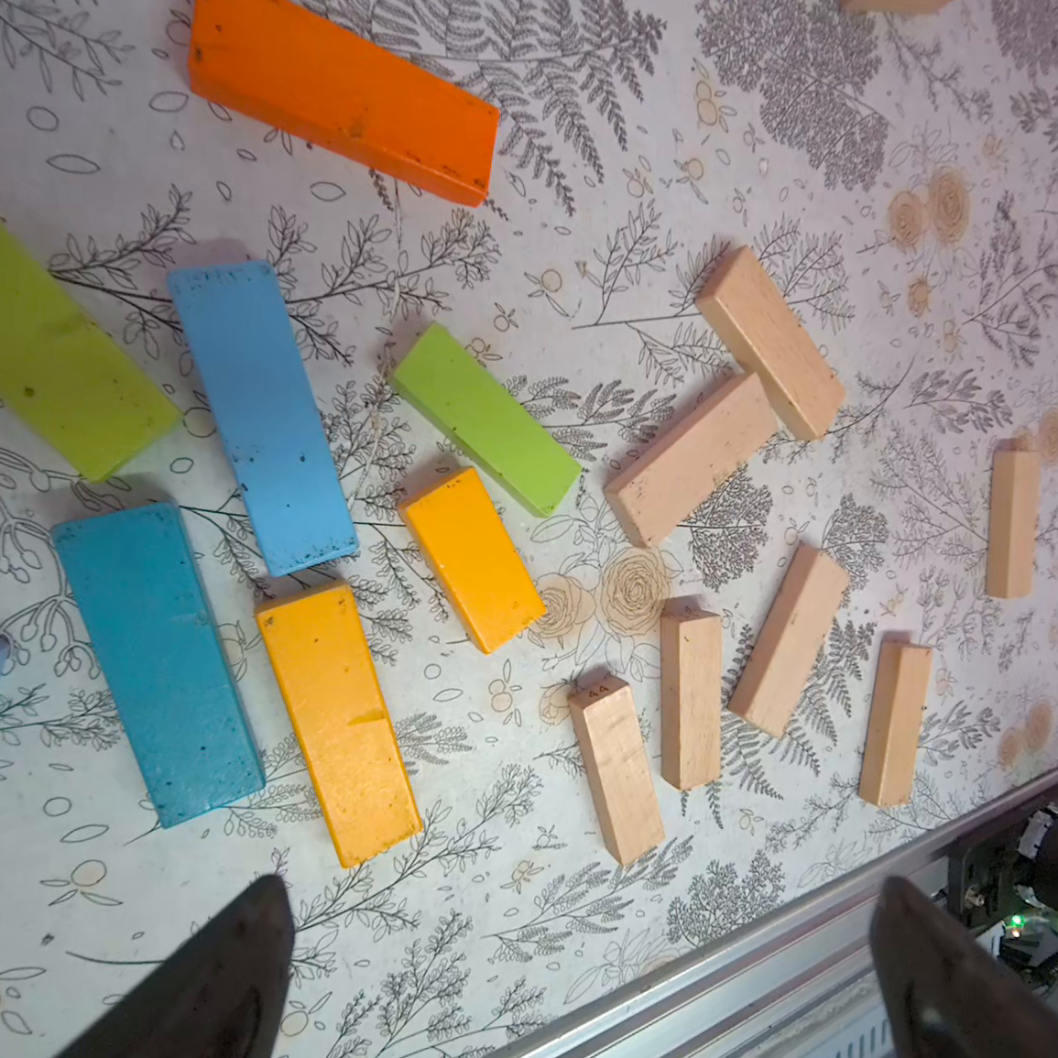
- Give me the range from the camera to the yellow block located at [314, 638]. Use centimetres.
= 20.0
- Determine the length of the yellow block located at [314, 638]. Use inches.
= 3.5
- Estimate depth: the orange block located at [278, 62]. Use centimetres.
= 18.1
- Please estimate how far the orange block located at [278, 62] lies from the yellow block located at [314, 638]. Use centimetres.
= 16.3
